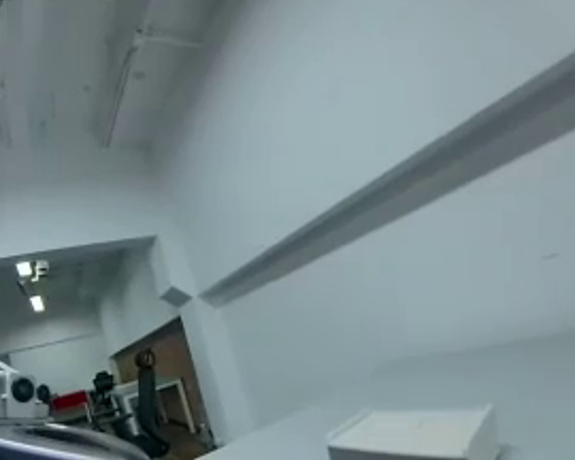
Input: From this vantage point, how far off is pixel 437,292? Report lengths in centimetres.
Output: Estimated at 132.8 cm.
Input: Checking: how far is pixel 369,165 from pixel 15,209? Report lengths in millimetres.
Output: The distance is about 2381 mm.
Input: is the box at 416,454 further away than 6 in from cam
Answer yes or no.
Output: yes
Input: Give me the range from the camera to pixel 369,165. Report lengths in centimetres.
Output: I'd say 136.6 cm.
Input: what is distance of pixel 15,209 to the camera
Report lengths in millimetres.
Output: It's roughly 1898 mm from the lens.
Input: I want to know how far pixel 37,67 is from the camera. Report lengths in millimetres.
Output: 1793 mm from the camera.
